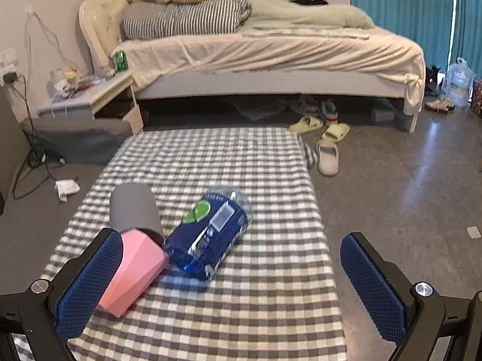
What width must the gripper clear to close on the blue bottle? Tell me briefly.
Roughly 0.065 m.
